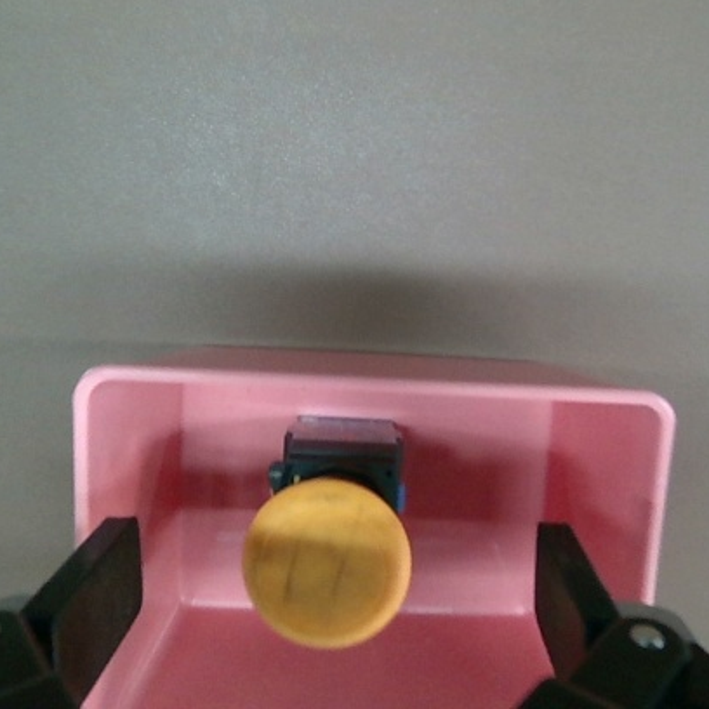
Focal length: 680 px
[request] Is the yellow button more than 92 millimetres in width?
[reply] no
